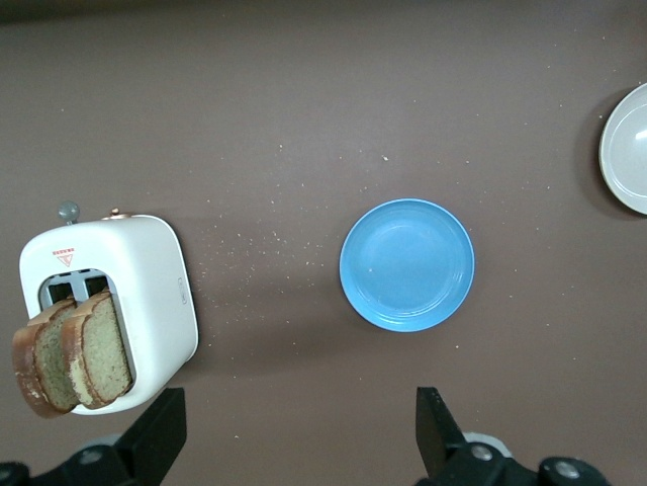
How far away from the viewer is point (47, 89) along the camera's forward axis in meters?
0.558

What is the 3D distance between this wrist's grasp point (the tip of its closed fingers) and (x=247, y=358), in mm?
474

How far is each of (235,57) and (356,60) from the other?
174 millimetres

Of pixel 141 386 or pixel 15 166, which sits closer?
pixel 141 386

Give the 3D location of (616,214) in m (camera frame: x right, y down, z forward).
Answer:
(0.443, -0.051, 0.594)

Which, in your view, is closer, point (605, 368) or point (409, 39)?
point (409, 39)

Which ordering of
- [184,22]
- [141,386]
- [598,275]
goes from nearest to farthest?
[141,386], [184,22], [598,275]

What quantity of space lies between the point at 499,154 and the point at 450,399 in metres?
0.389

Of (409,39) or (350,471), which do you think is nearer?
(409,39)

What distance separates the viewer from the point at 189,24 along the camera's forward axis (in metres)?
0.551

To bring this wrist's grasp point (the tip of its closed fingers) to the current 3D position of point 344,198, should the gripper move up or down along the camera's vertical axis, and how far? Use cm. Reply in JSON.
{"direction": "up", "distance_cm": 13.4}

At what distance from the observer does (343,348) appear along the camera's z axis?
61.2 centimetres

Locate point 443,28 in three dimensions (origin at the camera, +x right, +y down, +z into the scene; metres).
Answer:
(0.167, -0.313, 0.558)

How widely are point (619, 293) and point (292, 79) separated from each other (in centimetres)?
59.8

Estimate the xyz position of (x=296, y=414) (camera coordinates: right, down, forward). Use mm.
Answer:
(-48, 267, 623)

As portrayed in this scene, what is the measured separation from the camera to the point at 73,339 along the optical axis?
1.192 feet

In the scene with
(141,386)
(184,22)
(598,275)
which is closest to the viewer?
(141,386)

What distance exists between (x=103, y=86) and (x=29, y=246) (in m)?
0.266

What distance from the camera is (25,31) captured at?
54.9 centimetres

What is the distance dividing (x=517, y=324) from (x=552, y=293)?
0.073m

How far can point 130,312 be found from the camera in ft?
1.428

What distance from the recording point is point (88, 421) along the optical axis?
0.618 m

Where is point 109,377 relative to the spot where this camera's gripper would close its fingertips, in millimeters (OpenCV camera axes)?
(-217, 74, 243)

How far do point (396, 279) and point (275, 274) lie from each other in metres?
0.184

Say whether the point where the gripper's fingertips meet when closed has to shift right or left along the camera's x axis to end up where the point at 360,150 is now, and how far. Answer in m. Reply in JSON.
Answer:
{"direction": "right", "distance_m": 0.059}

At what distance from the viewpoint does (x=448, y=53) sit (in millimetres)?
562

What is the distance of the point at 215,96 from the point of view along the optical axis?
1.849 feet
